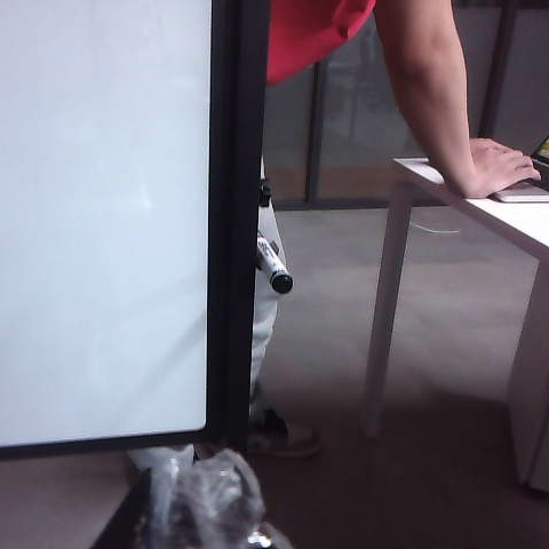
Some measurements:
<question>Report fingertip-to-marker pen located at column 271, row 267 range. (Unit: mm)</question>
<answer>293</answer>
